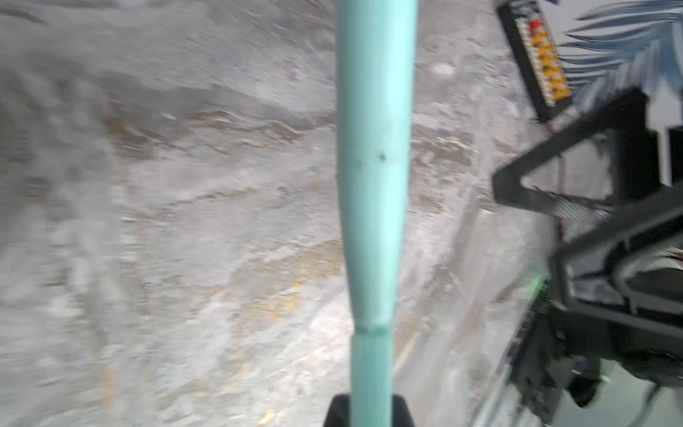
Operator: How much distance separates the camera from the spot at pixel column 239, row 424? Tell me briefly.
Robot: Maybe 9.8 inches.
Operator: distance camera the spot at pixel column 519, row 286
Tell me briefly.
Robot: Close to 16.2 inches.
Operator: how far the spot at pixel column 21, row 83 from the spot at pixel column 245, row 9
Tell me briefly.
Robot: I'd say 5.5 inches.
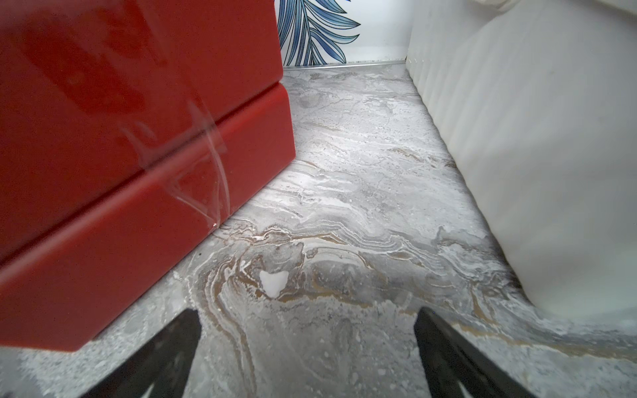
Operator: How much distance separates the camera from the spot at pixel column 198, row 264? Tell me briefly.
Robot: Maybe 6.8 inches.
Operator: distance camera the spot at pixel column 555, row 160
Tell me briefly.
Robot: Close to 4.4 inches.
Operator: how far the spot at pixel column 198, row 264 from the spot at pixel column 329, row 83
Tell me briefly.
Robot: I'd say 10.8 inches.
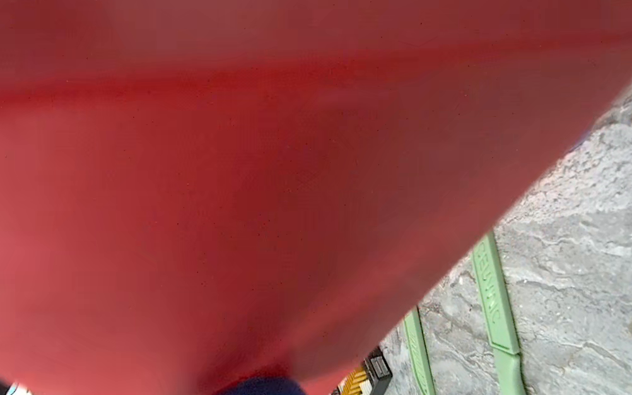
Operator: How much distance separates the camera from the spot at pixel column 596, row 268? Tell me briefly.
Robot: Maybe 8.4 inches.
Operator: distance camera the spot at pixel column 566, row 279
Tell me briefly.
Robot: Close to 9.0 inches.
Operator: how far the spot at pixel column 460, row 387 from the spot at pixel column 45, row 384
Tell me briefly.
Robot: I'd say 12.5 inches.
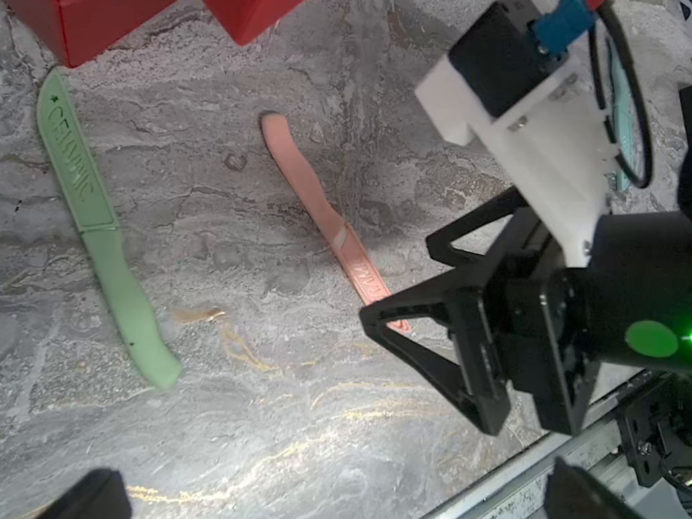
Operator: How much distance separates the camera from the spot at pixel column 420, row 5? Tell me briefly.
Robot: Maybe 14.6 inches.
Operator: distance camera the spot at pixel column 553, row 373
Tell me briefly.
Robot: Close to 6.9 inches.
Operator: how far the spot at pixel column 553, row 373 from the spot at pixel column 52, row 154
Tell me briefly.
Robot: I'd say 10.1 inches.
